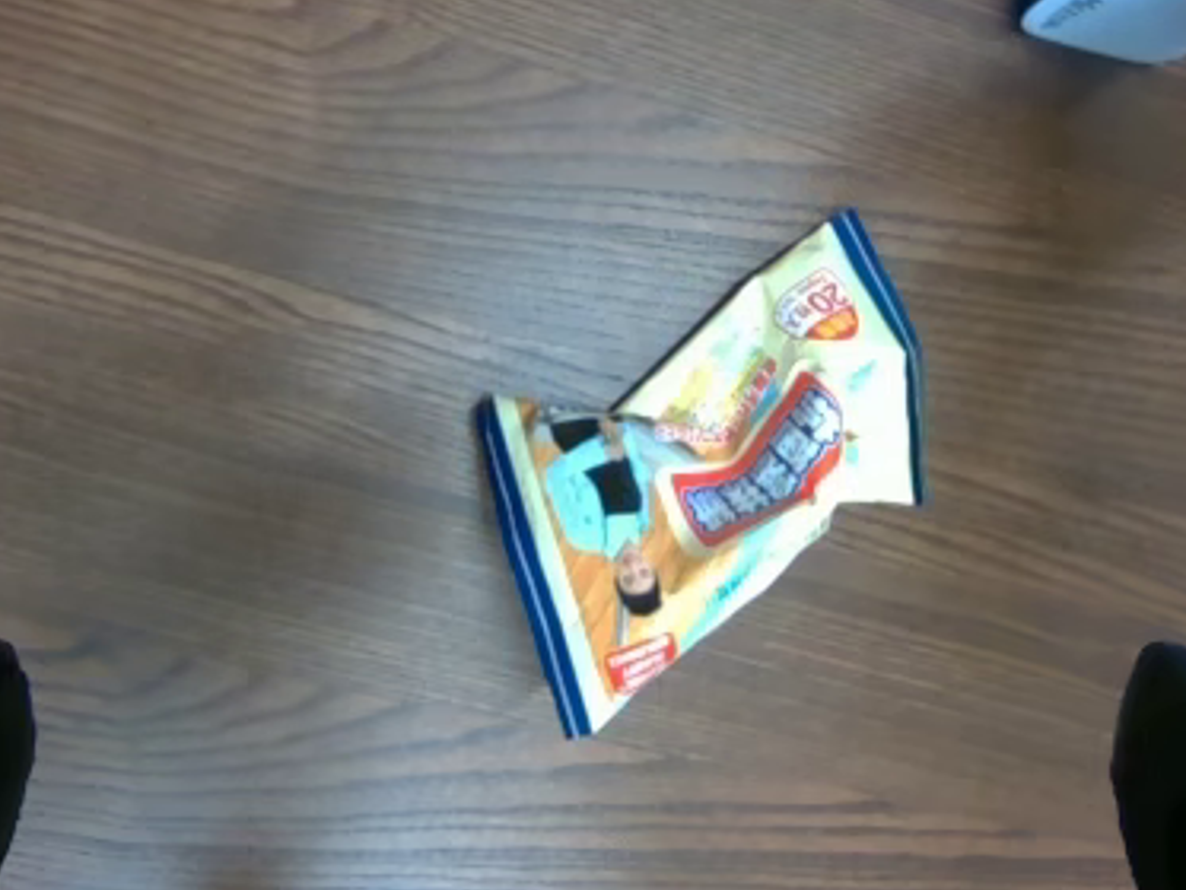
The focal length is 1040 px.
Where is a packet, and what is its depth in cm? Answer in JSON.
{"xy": [669, 494], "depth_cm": 41.6}
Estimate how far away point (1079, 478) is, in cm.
50.1
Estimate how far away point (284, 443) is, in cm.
43.8
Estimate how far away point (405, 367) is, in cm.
44.8
